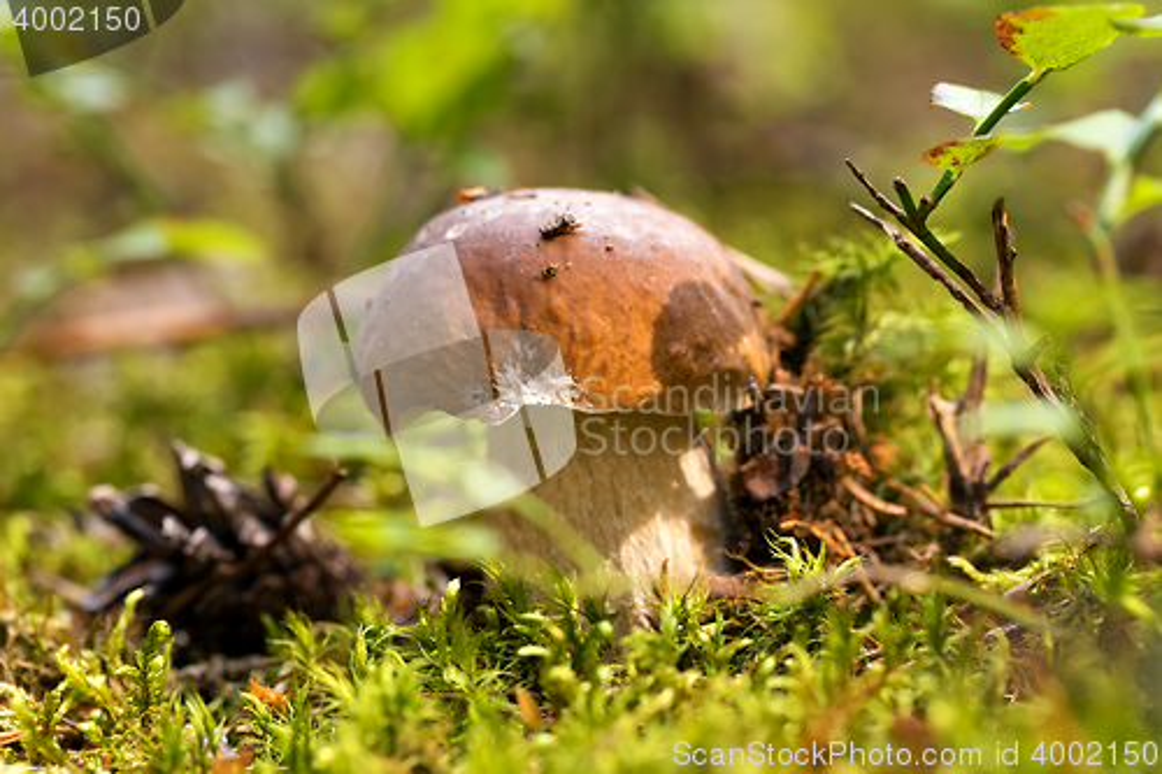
Say the depth of the white mushroom stem at (630,503). Report lengths in inches.
6.4 inches
What's the actual width across the white mushroom stem at (630,503)? Report lengths in inches.
1.7 inches
open gripper how much for the mushroom? Report lengths in inches.
2.9 inches
